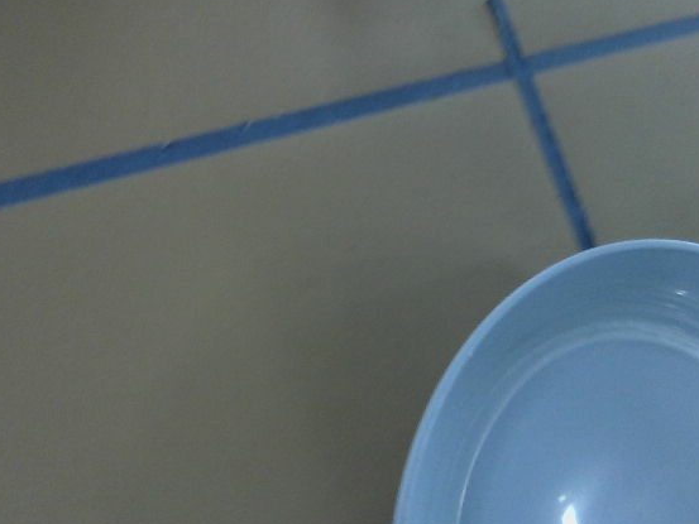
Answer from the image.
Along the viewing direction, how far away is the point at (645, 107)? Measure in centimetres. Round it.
Somewhere near 30 centimetres.
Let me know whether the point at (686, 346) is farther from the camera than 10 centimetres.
yes
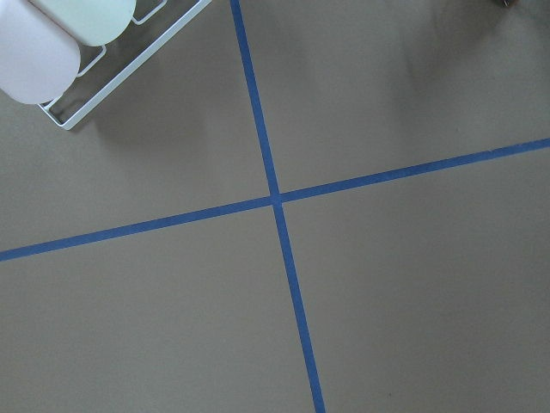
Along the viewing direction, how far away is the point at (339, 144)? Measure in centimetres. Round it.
Somewhere near 43 centimetres.
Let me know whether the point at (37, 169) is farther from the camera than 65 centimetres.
no
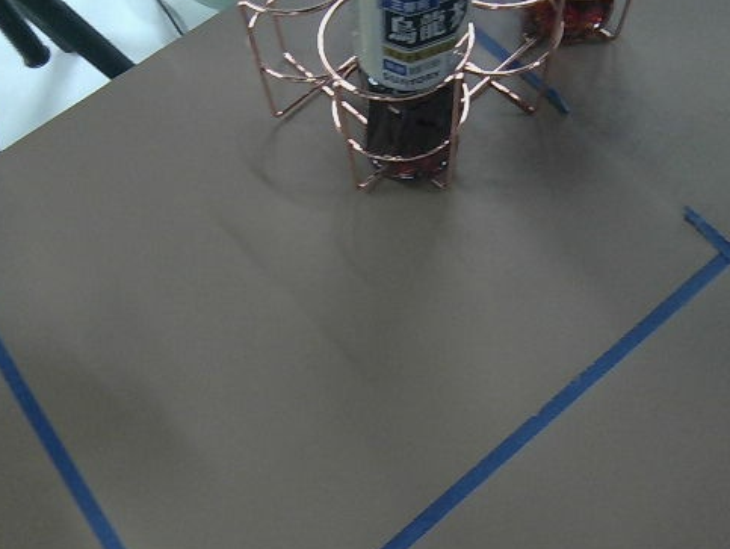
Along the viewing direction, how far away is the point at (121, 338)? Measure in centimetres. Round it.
Somewhere near 45 centimetres.
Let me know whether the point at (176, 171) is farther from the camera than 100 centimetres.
no
